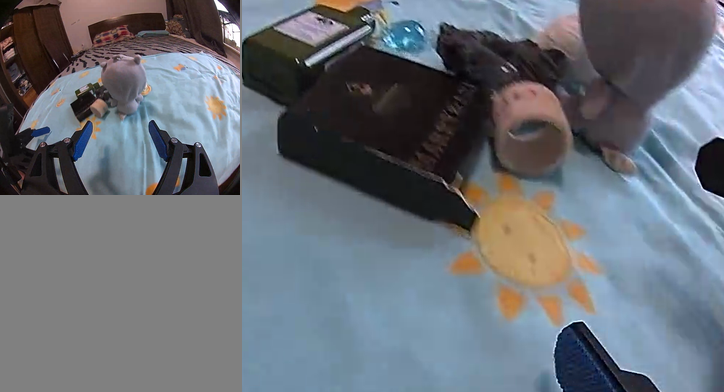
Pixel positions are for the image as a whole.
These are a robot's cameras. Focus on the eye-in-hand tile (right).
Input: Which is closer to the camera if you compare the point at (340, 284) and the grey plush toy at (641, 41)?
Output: point at (340, 284)
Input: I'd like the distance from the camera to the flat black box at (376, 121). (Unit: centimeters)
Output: 16.5
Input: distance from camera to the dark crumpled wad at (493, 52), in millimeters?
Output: 211
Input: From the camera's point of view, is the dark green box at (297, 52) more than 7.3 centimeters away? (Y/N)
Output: Y
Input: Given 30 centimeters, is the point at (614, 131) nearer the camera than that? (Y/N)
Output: Y
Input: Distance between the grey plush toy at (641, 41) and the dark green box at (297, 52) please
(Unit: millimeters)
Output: 150
